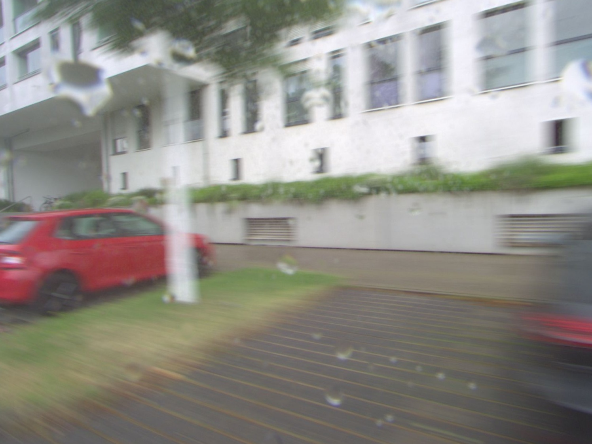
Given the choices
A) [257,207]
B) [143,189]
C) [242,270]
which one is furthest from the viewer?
[143,189]

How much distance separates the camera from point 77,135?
959 inches

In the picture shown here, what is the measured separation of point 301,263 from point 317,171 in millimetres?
6555

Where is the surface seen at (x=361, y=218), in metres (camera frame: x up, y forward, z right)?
(0.08, 10.23, 1.75)

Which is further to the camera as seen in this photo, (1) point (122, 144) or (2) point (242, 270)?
(1) point (122, 144)

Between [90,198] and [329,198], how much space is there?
12391 mm

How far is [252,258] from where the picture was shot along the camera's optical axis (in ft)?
32.8

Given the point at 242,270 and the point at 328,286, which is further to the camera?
the point at 242,270

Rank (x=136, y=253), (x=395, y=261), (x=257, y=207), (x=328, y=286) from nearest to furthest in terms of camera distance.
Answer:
1. (x=328, y=286)
2. (x=136, y=253)
3. (x=395, y=261)
4. (x=257, y=207)

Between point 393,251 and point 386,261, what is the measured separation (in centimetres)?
147

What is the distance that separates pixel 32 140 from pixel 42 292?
2720cm

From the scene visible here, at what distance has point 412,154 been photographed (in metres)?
12.4

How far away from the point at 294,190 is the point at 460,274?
593 centimetres

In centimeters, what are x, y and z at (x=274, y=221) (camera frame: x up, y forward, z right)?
(1, 1223, -65)

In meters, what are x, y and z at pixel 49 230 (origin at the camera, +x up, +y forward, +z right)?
(-0.12, 5.88, -3.54)

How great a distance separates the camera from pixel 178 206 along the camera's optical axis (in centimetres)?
533

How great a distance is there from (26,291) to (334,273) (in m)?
4.80

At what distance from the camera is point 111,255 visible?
21.1 ft

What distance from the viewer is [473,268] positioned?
7.26 meters

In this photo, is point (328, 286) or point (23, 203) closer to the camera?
point (328, 286)

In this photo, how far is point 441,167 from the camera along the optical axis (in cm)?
1071

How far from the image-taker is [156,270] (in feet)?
23.4

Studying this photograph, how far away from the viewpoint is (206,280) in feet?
22.9
